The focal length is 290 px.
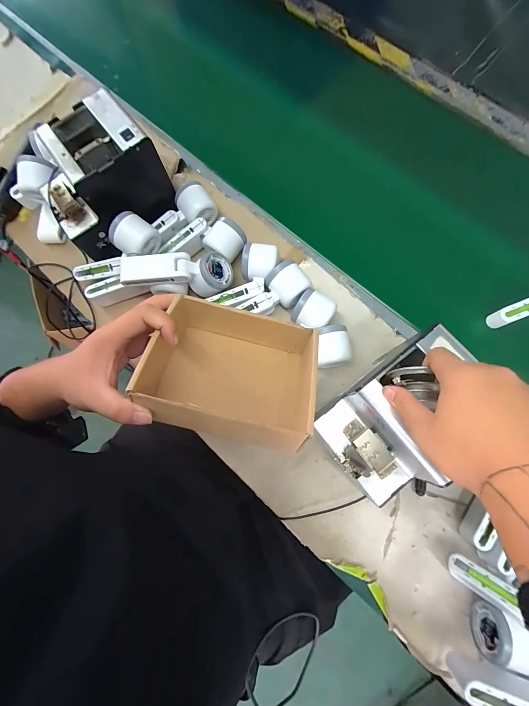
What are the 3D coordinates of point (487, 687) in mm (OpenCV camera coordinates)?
(230, 346, 304)

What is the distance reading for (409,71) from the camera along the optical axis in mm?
602

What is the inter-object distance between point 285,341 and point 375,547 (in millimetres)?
311

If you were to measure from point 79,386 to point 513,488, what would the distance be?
348 mm

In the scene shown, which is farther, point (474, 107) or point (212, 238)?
point (474, 107)

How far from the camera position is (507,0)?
0.645 meters

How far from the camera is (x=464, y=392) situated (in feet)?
0.735

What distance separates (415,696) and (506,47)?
1.805 m

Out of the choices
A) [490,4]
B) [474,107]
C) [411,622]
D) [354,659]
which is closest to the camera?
[411,622]

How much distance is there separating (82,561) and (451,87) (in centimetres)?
102.0

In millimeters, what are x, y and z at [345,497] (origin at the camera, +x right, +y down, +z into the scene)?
(117, 207, 421)

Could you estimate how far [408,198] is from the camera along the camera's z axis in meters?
0.841

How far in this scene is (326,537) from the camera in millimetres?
408

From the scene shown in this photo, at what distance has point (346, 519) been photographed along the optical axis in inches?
16.24

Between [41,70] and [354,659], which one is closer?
[41,70]

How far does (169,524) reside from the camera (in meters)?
0.420

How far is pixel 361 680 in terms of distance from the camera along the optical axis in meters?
1.020

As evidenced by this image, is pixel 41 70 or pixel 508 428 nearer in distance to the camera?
pixel 508 428

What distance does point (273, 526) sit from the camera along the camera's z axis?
0.462 m

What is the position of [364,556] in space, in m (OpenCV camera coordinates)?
(0.136, 0.277, 0.399)

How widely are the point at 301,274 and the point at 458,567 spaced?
0.439m

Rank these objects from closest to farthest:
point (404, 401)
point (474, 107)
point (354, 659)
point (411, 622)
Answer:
point (404, 401) < point (411, 622) < point (474, 107) < point (354, 659)

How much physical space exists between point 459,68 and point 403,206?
1.008 ft
